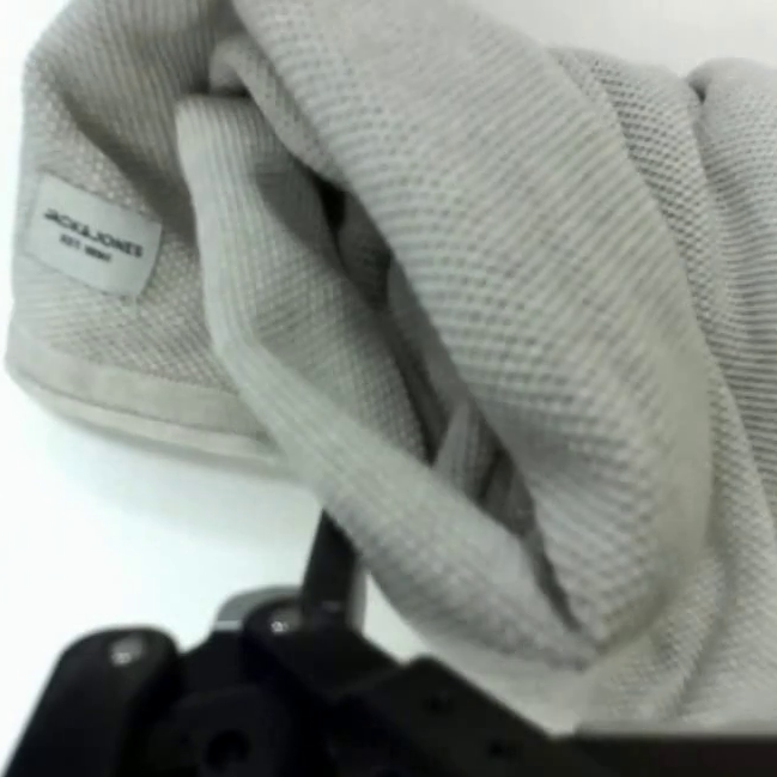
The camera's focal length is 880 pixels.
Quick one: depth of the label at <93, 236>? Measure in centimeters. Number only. 19.9
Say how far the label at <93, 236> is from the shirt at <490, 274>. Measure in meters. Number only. 0.108
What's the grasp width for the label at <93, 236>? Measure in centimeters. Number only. 1.9
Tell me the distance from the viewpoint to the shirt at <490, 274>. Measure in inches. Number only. 5.3
